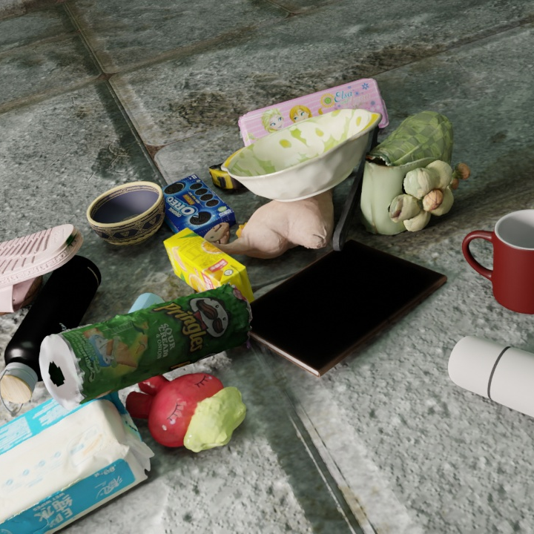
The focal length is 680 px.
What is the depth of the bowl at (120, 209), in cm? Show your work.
Edges: (86, 213), (164, 213)
Real size across the view ≈ 11.3 cm
Size in pixels = 164 − 86 = 78 px
Depth = focal length × real size ÷ size in pixels = 680 × 11.3 ÷ 78 = 98.5 cm
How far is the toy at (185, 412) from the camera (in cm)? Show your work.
Edges: (130, 415), (246, 406)
Real size across the view ≈ 11.5 cm
Size in pixels = √((246 − 130)² + (415 − 406)²) = 116 px
Depth = focal length × real size ÷ size in pixels = 680 × 11.5 ÷ 116 = 67.4 cm
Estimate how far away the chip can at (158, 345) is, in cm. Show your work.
Edges: (41, 379), (247, 301)
Real size across the view ≈ 22.1 cm
Size in pixels = √((247 − 41)² + (379 − 301)²) = 220 px
Depth = focal length × real size ÷ size in pixels = 680 × 22.1 ÷ 220 = 68.3 cm
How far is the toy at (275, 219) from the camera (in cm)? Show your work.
Edges: (216, 244), (334, 221)
Real size across the view ≈ 16.6 cm
Size in pixels = √((334 − 216)² + (244 − 221)²) = 120 px
Depth = focal length × real size ÷ size in pixels = 680 × 16.6 ÷ 120 = 94.1 cm
